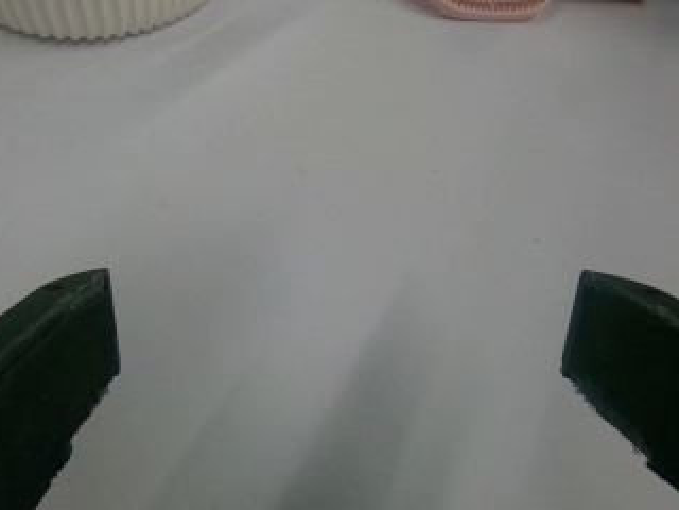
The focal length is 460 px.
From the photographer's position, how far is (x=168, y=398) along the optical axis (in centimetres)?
13.4

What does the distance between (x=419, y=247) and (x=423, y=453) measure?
79 millimetres

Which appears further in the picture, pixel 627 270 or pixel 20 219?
pixel 627 270

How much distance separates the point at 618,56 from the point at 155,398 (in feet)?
1.17

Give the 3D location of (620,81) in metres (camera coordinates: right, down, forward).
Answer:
(0.177, -0.110, 0.306)

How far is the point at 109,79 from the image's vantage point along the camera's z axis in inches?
8.26

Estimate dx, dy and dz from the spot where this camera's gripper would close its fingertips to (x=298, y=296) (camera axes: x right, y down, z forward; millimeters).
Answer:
(-15, 7, 50)

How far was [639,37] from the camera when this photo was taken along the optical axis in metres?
0.35

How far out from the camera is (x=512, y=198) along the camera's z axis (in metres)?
0.22

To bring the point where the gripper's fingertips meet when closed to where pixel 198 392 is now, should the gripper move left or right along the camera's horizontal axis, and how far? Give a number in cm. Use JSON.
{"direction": "left", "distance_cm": 4.3}

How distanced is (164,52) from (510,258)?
0.642 feet

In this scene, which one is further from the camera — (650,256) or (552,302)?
(650,256)

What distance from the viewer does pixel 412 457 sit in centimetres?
14.0

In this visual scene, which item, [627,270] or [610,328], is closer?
[610,328]

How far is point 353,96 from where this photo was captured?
0.24 m

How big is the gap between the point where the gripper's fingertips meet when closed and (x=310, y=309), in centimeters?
5.0

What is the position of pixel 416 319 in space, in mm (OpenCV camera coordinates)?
(27, 23, 169)

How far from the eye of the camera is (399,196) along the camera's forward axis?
205mm

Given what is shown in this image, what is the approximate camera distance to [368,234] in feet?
0.62

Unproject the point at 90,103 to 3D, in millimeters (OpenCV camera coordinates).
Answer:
(-113, -69, 198)

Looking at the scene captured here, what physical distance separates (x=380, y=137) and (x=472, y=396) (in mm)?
127

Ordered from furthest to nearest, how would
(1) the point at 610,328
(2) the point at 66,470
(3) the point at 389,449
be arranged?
1. (3) the point at 389,449
2. (2) the point at 66,470
3. (1) the point at 610,328

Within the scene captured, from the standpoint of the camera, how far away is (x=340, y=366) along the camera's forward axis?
0.499ft

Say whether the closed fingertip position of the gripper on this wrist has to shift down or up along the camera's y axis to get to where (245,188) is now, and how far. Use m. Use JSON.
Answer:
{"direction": "up", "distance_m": 0.035}

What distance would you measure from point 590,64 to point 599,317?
0.942ft

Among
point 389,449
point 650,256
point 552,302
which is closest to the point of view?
point 389,449

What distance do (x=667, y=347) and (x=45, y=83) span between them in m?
0.24
